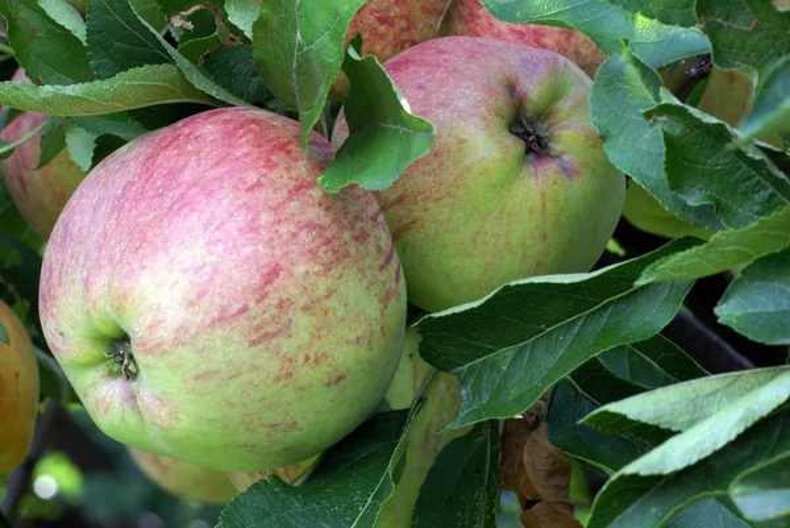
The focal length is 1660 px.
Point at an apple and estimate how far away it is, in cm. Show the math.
Position in the image: (224, 295)
Edges: (82, 184), (371, 408)
Apparent span = √((371 - 82)² + (408 - 184)²) = 366 px
Real span ≈ 8.4 cm
Distance = focal length × real span / apparent span = 1660 × 8.4 / 366 = 38.1 cm
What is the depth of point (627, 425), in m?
0.348
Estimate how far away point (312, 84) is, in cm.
38.1
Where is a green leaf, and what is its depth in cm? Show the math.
Position in the image: (544, 332)
Edges: (441, 369), (689, 282)
Apparent span = √((689 - 441)² + (369 - 282)²) = 263 px
Real span ≈ 6.2 cm
Distance = focal length × real span / apparent span = 1660 × 6.2 / 263 = 39.1 cm
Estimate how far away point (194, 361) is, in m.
0.367
